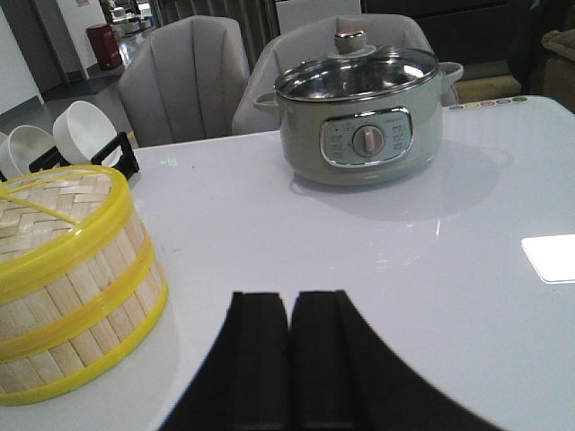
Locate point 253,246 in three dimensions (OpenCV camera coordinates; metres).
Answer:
(-0.039, 0.053, 0.563)

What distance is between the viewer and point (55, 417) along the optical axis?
0.392 metres

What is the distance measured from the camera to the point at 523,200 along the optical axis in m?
0.546

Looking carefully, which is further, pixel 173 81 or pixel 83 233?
pixel 173 81

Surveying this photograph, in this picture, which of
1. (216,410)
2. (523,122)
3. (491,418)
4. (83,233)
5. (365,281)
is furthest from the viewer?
(523,122)

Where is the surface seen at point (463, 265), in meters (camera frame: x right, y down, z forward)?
(0.182, 0.061, 0.454)

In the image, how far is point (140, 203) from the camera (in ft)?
2.369

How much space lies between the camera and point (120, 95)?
1.518 metres

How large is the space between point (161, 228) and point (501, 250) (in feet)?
1.455

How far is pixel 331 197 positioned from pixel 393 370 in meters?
0.556

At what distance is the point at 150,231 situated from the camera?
25.23 inches

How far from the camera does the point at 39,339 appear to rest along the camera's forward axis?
381 millimetres

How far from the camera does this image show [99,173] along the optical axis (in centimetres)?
48.6

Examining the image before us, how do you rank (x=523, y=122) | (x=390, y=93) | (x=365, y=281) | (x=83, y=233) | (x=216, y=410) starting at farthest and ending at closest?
(x=523, y=122), (x=390, y=93), (x=365, y=281), (x=83, y=233), (x=216, y=410)

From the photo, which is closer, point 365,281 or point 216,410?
point 216,410

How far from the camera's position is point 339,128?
572 mm

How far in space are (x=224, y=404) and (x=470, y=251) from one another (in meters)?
0.447

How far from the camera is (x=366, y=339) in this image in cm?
9.3

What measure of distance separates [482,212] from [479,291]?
0.496ft

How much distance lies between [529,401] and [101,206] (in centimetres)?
38.6

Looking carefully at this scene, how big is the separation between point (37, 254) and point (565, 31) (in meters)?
1.617

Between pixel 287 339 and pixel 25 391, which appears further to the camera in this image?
pixel 25 391

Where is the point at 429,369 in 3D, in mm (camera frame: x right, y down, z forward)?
(117, 132, 358)
